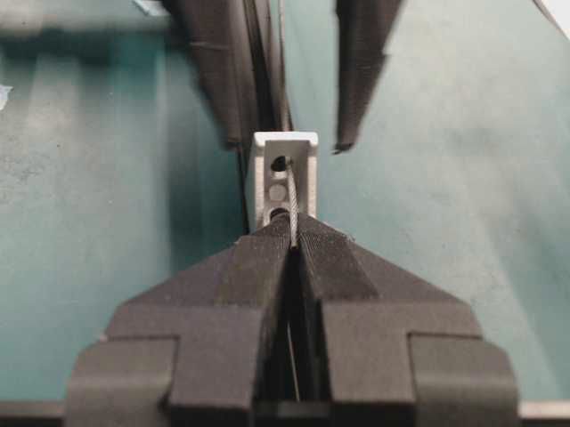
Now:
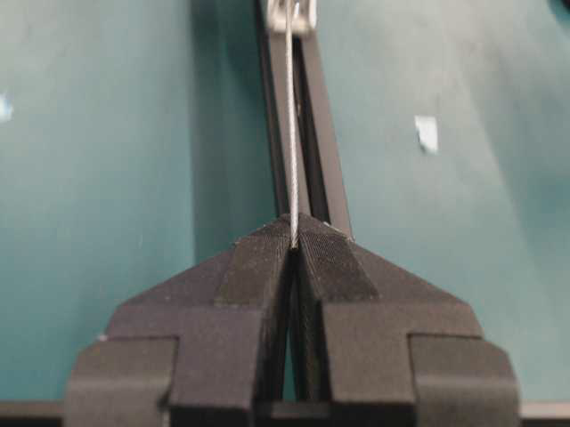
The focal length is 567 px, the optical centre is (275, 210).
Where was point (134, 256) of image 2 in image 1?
moved
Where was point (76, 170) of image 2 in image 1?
out of view
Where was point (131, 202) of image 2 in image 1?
out of view
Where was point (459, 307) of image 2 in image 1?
on the gripper
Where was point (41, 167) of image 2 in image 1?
out of view
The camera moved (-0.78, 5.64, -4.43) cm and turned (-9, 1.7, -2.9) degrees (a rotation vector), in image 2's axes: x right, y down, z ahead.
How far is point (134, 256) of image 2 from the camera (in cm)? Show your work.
In image 1: it moved, so can't triangulate
Estimated depth ≈ 14.3 cm
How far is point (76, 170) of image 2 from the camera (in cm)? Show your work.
In image 1: out of view, so can't triangulate
Estimated depth ≈ 21.0 cm
